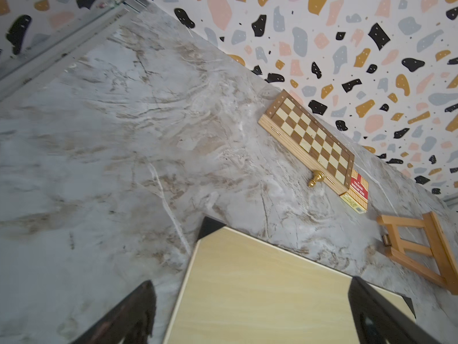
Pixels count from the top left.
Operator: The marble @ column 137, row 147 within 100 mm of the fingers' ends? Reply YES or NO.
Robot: NO
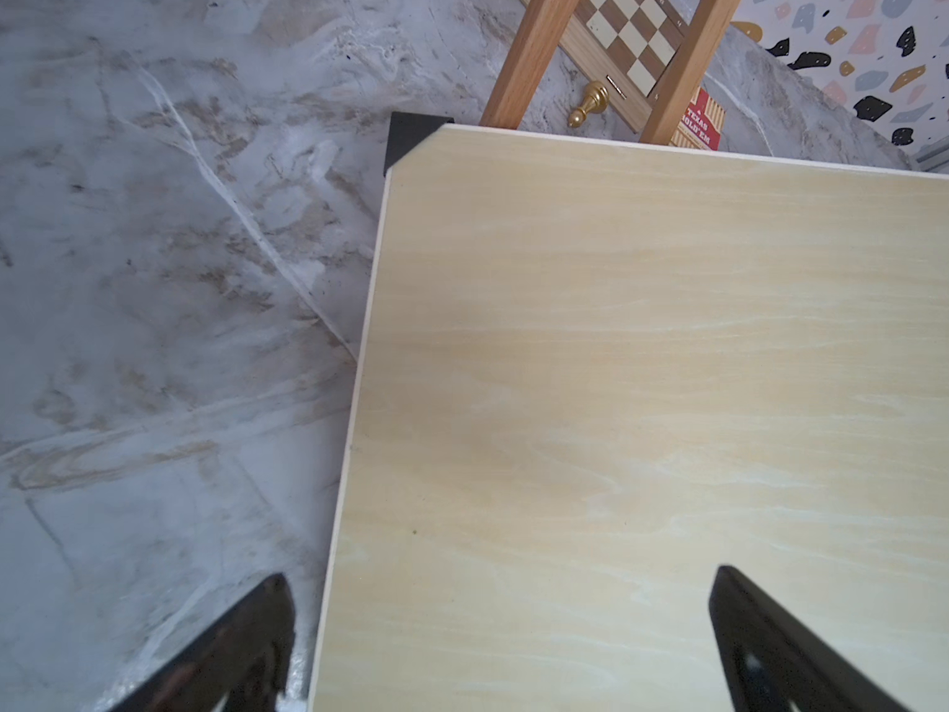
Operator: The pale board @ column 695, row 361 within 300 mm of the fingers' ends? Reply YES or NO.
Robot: YES
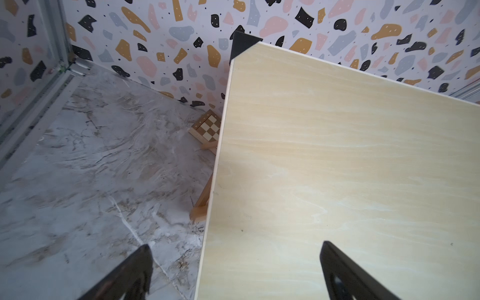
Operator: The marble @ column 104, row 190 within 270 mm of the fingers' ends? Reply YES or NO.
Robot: NO
